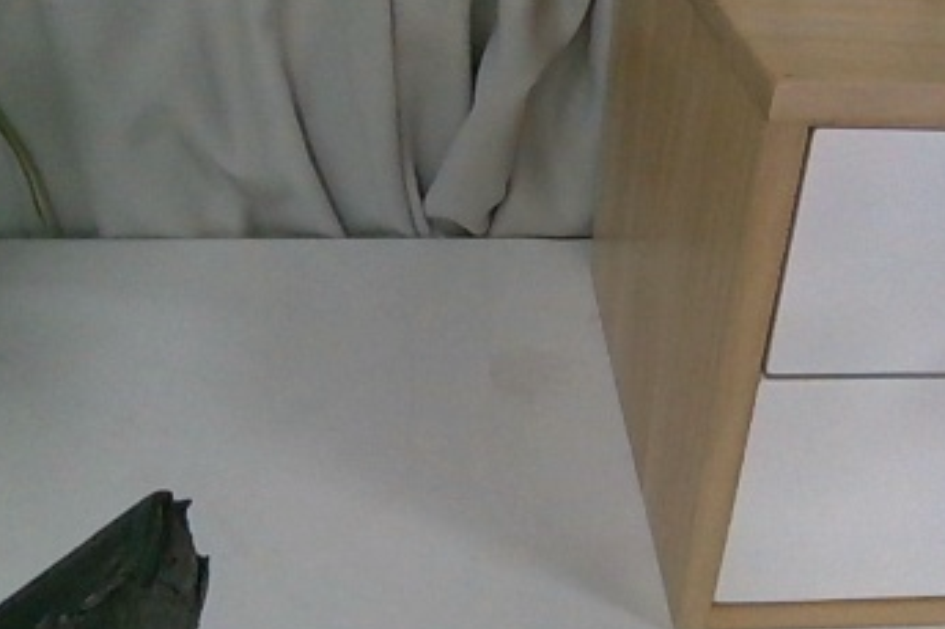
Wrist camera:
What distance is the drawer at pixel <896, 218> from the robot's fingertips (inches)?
Approximately 8.5 in.
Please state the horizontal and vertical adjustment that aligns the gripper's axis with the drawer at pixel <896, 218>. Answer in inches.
Right: 3.5 in and down: 2.0 in.
